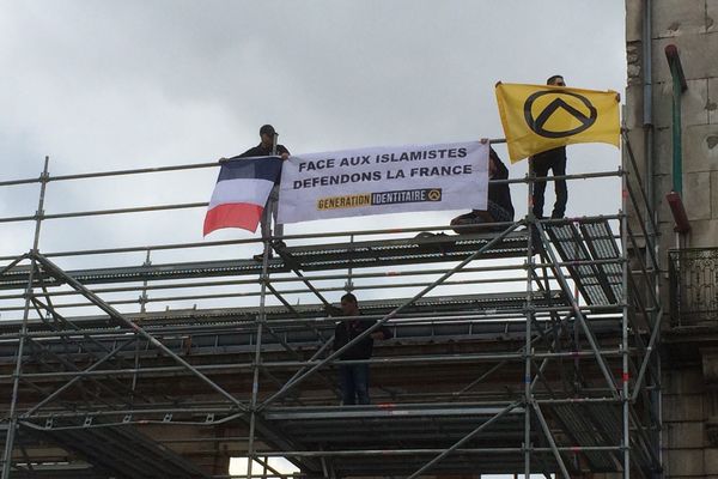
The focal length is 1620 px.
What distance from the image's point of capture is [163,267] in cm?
2125

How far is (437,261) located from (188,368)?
140 inches

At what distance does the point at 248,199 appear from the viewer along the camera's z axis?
66.8 feet

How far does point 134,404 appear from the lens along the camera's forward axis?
77.0 feet

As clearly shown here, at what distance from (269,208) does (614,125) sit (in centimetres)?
449

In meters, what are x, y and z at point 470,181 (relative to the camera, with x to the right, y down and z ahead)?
(1.34, -0.70, 19.47)

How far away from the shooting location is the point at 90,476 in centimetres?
2345

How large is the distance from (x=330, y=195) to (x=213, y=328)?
7.83ft

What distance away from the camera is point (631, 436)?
1983cm

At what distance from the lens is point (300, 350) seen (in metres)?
22.9

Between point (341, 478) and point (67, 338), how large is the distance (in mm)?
4615

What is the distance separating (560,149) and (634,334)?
2492 mm

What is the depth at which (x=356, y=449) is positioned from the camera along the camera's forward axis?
20.8 m

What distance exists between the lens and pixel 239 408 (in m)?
19.2

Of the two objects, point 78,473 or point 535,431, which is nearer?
point 535,431

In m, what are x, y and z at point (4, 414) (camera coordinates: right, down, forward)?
(-5.23, 2.59, 23.91)

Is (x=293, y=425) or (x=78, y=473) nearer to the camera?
(x=293, y=425)

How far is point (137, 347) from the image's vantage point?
2294 centimetres

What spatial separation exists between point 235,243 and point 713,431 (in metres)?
6.55

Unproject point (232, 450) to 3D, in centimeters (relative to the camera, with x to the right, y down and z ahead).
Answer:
(-185, 309, 2370)
